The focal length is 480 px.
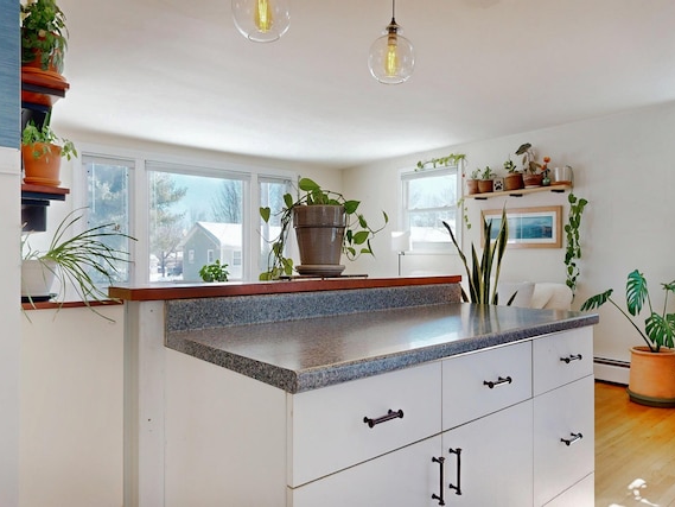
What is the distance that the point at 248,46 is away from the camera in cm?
281

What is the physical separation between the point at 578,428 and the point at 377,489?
93cm

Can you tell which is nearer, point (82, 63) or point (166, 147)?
point (82, 63)

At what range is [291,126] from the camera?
4.56 meters

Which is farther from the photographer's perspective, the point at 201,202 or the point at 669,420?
the point at 201,202

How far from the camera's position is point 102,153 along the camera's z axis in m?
4.95

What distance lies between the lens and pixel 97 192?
503cm

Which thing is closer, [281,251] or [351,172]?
[281,251]

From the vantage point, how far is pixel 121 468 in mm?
1259

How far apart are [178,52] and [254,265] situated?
351 centimetres

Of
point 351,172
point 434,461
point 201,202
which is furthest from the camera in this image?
point 351,172

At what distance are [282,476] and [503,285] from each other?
3.69 metres

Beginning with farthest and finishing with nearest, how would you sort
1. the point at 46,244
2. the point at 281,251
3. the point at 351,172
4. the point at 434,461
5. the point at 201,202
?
1. the point at 351,172
2. the point at 201,202
3. the point at 46,244
4. the point at 281,251
5. the point at 434,461

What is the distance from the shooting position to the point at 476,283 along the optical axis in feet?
9.70

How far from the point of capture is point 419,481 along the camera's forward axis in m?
1.02

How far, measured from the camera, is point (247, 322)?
1.34 meters

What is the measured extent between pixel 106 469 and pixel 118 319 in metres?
0.39

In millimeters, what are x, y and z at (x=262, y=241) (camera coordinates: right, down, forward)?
(-989, -157, 6370)

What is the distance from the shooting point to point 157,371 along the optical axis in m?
1.18

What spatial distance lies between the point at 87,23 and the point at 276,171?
3824mm

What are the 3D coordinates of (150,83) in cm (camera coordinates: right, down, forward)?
(-133, -121, 344)

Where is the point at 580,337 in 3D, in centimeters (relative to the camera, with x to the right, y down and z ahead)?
(80, 28, 156)

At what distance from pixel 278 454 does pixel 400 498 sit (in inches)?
12.2
